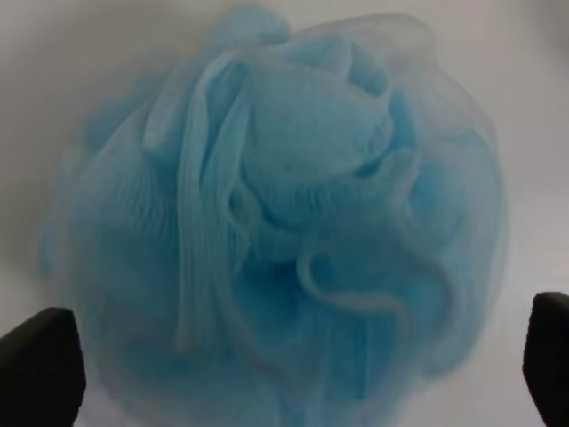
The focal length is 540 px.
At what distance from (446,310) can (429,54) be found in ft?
0.36

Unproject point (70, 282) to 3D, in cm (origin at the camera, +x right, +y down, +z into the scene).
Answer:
(-8.6, 2.7, 21.8)

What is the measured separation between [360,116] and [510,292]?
10.5 centimetres

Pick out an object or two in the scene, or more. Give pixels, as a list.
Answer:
- pouf (284, 223)

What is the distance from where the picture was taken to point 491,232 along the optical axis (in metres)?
0.24

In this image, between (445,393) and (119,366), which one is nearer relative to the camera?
(119,366)

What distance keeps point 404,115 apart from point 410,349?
10.0 cm

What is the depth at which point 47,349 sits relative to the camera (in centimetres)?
10.4

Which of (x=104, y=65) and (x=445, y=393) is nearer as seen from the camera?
(x=104, y=65)

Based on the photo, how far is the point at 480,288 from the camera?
0.24 meters

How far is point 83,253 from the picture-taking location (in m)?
0.21

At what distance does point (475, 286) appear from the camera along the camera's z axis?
24.0cm

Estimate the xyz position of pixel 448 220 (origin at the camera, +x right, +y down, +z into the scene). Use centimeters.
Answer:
(6.9, 0.2, 23.2)

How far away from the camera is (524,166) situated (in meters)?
0.24

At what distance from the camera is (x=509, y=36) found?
0.23 meters

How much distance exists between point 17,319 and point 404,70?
18.9cm

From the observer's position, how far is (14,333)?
104 millimetres

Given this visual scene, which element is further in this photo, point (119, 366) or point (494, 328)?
point (494, 328)
